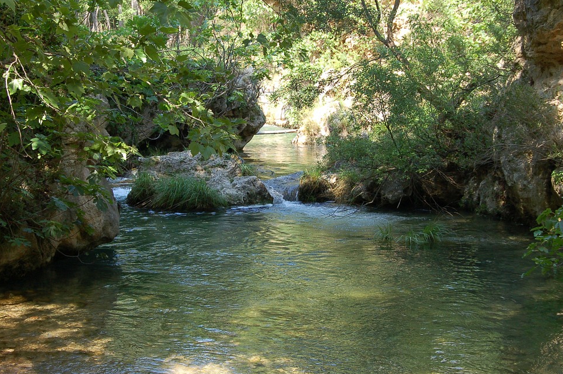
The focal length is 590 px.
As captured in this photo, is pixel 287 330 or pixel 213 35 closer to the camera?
pixel 287 330

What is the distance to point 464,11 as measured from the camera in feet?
55.0

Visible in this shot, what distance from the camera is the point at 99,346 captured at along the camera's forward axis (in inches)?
214

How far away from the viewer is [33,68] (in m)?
4.59

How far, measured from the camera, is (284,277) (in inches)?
314

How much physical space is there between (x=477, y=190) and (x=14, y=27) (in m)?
10.9

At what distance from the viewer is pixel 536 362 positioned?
17.2 ft

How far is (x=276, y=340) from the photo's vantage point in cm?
570

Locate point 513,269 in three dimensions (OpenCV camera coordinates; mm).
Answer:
(3297, 1167, 8371)

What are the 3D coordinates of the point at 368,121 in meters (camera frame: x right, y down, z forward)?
(2.06, -1.54, 13.80)

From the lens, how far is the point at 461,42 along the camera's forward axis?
13954 millimetres

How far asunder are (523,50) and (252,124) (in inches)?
474

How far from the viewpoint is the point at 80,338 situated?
562cm

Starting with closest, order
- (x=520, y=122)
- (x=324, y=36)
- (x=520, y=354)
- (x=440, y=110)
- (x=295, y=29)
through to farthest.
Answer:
(x=520, y=354)
(x=295, y=29)
(x=520, y=122)
(x=440, y=110)
(x=324, y=36)

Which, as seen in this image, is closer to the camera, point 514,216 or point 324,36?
point 514,216

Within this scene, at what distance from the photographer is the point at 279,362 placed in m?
5.18

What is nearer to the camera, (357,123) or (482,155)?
(482,155)

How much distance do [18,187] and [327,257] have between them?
14.8ft

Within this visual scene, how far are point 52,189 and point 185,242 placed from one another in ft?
9.41

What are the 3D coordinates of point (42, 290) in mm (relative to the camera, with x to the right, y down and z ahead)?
(-2908, 1258, 7144)

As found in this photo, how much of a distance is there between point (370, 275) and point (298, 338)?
8.52 ft

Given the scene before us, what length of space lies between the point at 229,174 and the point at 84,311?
8707 millimetres

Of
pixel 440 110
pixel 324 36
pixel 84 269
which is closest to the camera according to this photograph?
pixel 84 269
